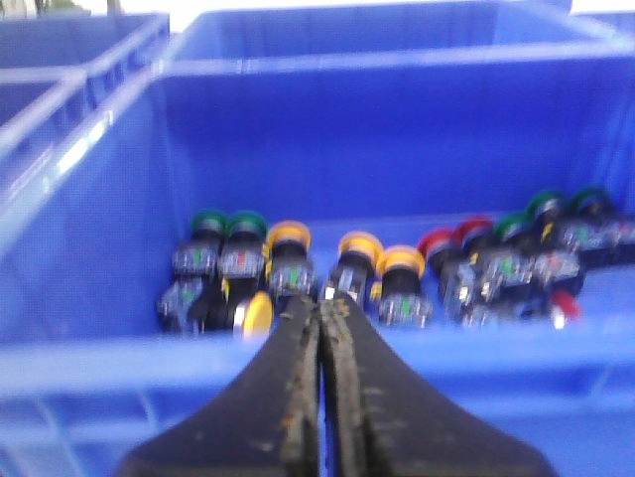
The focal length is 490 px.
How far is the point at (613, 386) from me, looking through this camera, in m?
0.158 m
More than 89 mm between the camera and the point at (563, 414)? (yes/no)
Yes
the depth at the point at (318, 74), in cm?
39.9 cm
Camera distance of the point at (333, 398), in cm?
8.7 cm
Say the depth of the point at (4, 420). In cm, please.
14.8 cm
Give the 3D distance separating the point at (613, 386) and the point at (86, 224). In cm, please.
24.4 cm
